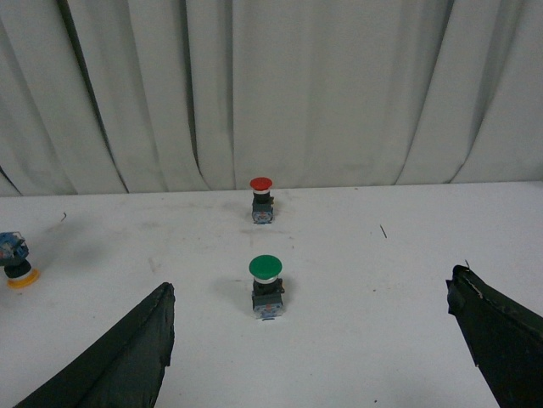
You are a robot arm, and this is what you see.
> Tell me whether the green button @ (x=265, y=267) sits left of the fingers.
Yes.
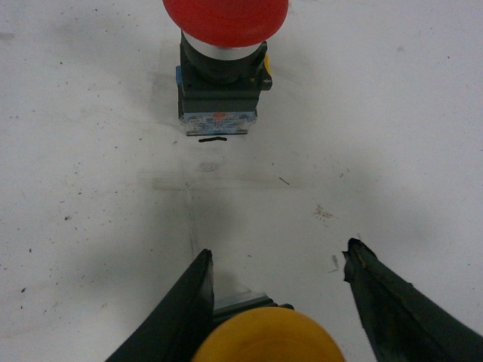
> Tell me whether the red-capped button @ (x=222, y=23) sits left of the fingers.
Yes.
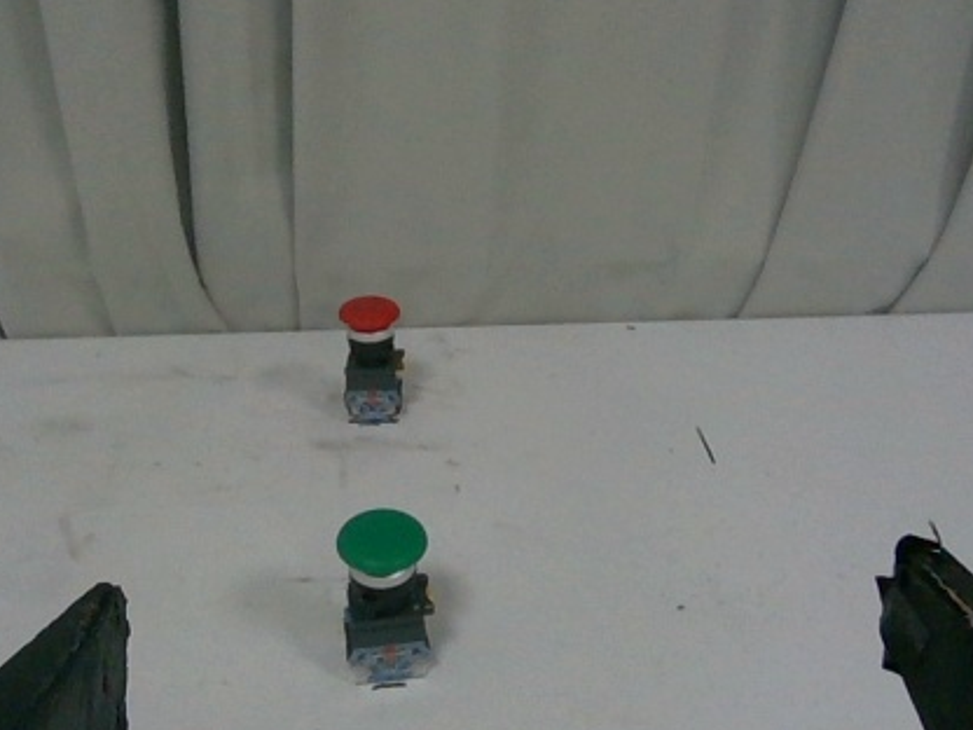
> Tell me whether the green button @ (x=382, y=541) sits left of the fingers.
Yes.
